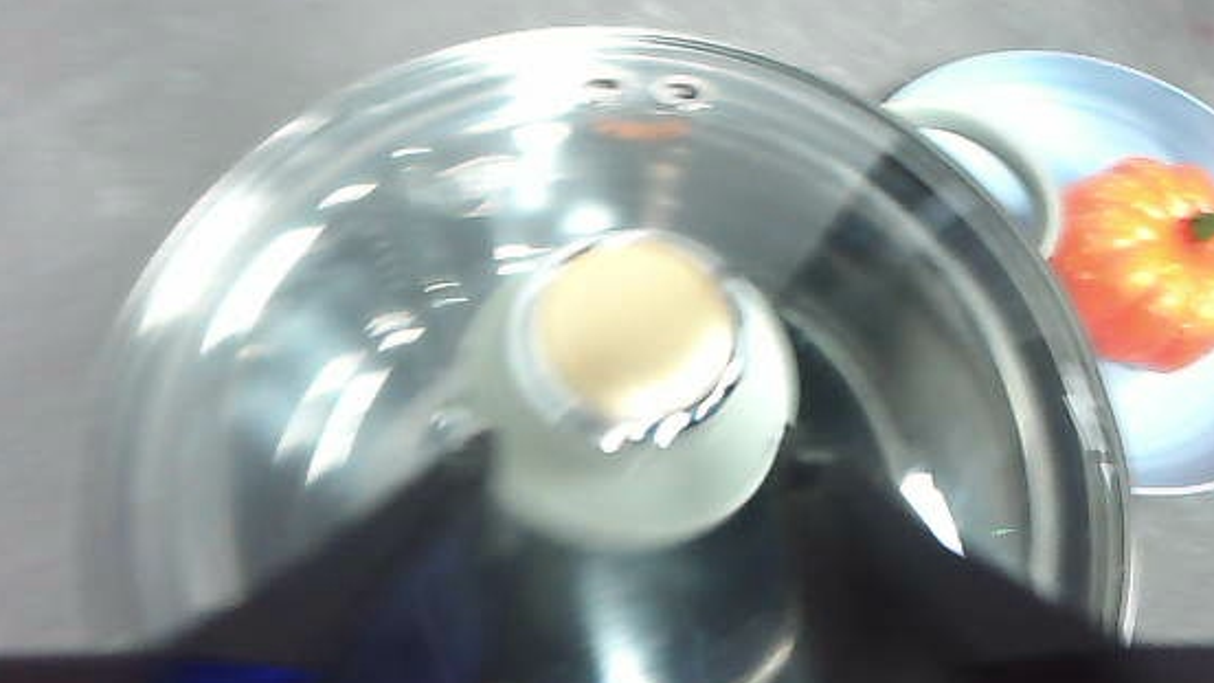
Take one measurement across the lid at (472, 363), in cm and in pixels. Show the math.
True size ≈ 24.8 cm
Opposite edges: (124, 320), (1115, 444)
Apparent size = √((1115 − 124)² + (444 − 320)²) = 999 px
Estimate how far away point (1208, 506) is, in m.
0.385
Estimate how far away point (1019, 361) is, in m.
0.262
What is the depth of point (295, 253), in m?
0.278
